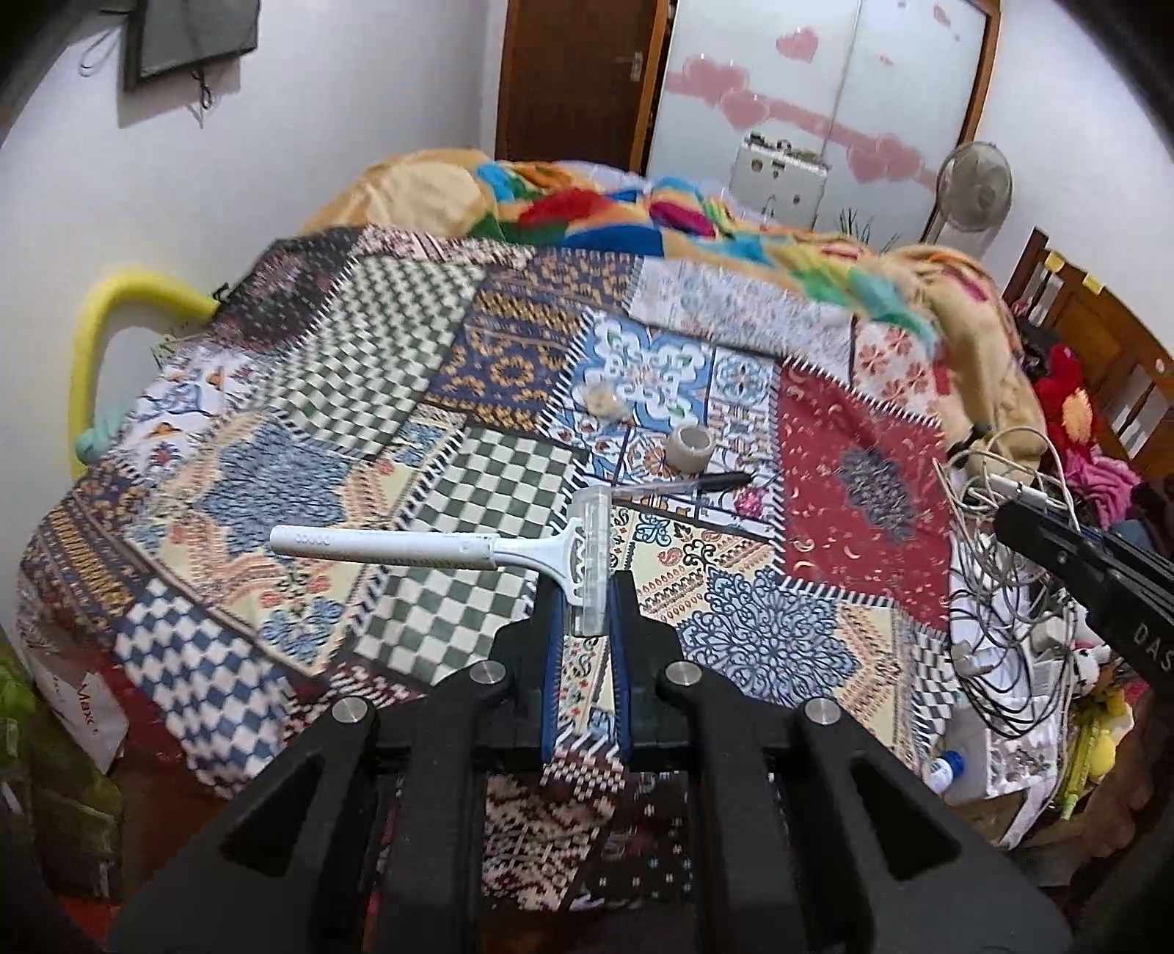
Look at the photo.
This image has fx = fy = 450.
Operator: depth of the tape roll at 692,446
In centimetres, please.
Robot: 36.4
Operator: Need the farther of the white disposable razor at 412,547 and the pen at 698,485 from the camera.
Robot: pen
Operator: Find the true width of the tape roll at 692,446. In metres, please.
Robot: 0.038
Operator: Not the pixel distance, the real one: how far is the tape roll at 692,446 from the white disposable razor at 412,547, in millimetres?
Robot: 284
